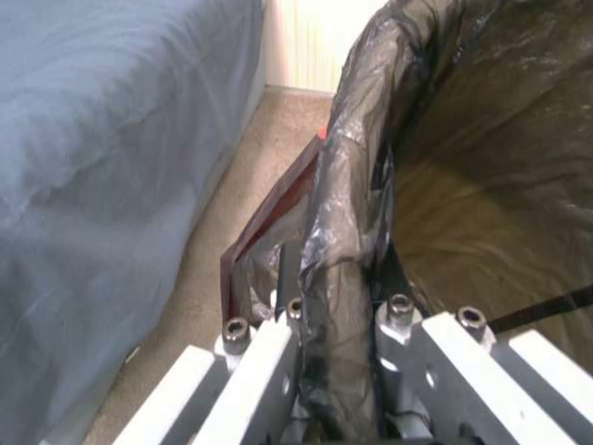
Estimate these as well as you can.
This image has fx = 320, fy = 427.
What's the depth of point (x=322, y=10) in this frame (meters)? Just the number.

0.797

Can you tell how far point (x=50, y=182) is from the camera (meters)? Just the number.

0.275

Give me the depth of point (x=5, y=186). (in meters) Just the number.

0.252

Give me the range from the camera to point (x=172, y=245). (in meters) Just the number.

0.410

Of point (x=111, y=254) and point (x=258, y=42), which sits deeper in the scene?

point (x=258, y=42)

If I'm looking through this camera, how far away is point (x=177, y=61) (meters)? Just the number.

0.425

